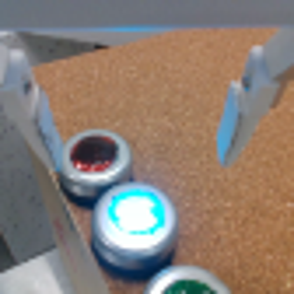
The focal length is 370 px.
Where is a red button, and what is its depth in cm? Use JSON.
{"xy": [96, 162], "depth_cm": 32.3}
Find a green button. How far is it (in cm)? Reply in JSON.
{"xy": [180, 281], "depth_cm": 25.3}
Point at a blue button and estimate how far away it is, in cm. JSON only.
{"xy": [134, 218], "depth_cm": 27.9}
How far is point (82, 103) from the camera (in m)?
0.442
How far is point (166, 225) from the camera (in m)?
0.280
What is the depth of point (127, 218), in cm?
27.9
